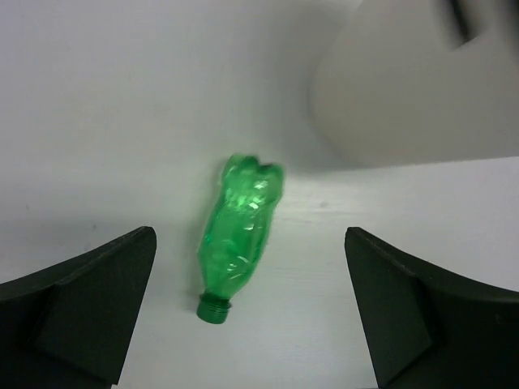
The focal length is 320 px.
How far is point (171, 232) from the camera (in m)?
0.33
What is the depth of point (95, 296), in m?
0.10
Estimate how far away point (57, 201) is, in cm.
30.4
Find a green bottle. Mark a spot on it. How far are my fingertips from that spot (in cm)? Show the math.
Where the fingertips would meet: at (249, 233), depth ≈ 14.9 cm
Green bottle: at (233, 243), depth ≈ 29.2 cm
Ahead = object depth − fingertip depth = 29.2 − 14.9 = 14.3 cm
Right of the fingertips ≈ -2.0 cm
Down from the fingertips ≈ 2.5 cm
Distance = √(ahead² + right² + down²) = √(14.3² + (-2.0)² + 2.5²) = 14.7 cm
